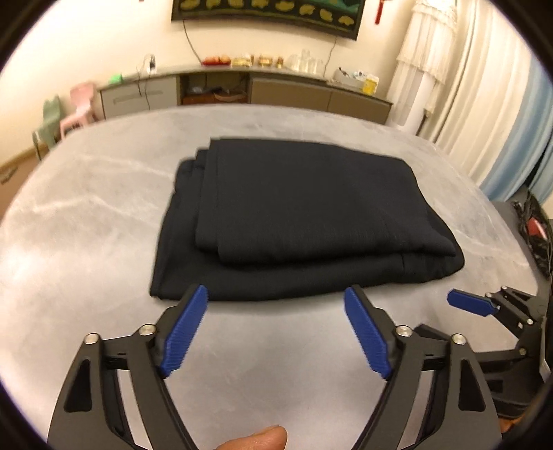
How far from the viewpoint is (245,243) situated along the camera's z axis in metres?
0.168

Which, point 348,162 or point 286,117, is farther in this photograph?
point 286,117

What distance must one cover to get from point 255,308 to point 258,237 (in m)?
0.058

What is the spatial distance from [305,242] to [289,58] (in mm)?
1765

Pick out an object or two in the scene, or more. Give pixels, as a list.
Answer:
- grey marble tabletop [86, 222]

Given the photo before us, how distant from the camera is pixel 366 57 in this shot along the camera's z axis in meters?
1.247

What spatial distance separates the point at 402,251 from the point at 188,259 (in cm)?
20.7

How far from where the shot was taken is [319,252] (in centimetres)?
17.5

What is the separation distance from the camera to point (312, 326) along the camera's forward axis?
0.159 m

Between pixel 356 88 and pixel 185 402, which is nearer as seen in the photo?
pixel 185 402

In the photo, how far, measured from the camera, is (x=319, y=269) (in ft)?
0.585

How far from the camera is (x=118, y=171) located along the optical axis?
252mm

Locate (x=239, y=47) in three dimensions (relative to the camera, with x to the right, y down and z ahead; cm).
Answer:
(-26.5, -140.7, 119.9)

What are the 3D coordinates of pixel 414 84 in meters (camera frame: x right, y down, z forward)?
(1.223, -1.258, 1.231)

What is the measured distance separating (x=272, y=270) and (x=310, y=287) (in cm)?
3.5

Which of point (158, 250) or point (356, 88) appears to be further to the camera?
point (356, 88)

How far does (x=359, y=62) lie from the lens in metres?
1.291

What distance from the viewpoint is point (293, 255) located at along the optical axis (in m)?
0.172
